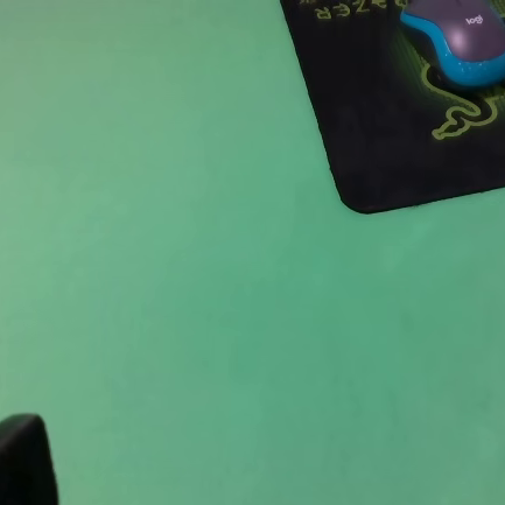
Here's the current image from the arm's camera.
In image space from the wrist cam, does the gripper go up or down toward the mouse?
up
Which way should I jog the tool to line it up with the mouse, left or right?
right
what's the forward distance to the mouse from the fingertips along the gripper's pointing direction
[centimeters]
40.5 cm
